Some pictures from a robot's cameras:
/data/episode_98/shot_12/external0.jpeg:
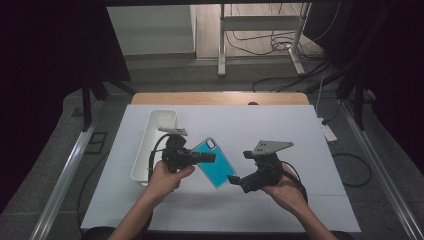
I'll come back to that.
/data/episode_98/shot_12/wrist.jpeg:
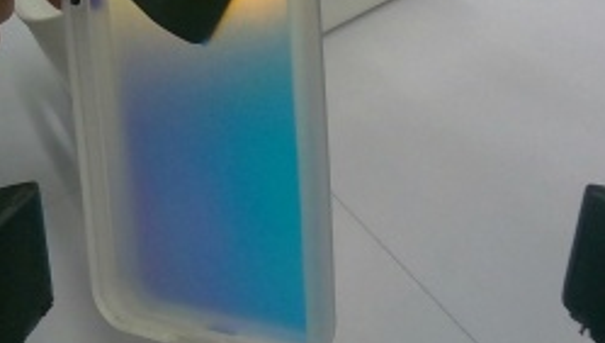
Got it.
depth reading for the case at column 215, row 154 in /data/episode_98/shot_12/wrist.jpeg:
13.2 centimeters.
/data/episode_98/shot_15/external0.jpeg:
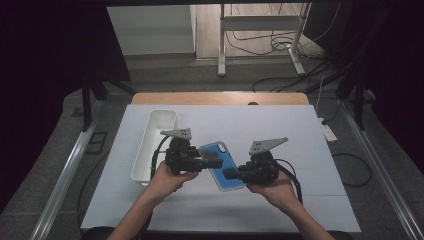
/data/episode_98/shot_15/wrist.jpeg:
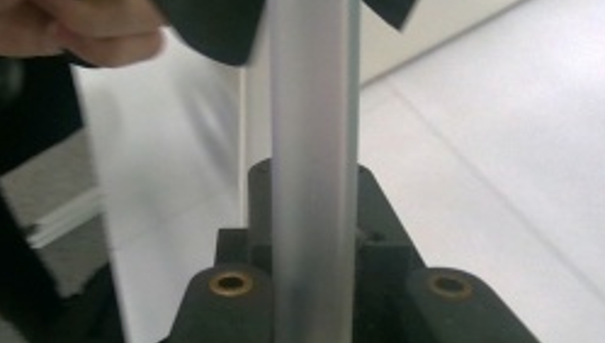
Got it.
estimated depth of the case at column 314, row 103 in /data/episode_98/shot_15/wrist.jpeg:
7.1 centimeters.
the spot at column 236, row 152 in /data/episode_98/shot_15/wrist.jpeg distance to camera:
33.9 centimeters.
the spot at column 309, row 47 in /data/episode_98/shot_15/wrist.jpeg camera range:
7.0 centimeters.
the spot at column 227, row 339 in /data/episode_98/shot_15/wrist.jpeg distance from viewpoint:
6.2 centimeters.
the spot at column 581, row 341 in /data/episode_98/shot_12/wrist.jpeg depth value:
22.0 centimeters.
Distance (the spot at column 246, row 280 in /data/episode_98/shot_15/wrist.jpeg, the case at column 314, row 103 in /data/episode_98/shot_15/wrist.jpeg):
2.6 centimeters.
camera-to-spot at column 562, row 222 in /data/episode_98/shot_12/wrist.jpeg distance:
25.6 centimeters.
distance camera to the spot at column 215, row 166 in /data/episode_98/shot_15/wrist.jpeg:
33.8 centimeters.
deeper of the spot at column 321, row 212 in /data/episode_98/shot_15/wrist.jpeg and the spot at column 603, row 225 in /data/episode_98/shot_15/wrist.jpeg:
The spot at column 603, row 225 in /data/episode_98/shot_15/wrist.jpeg.
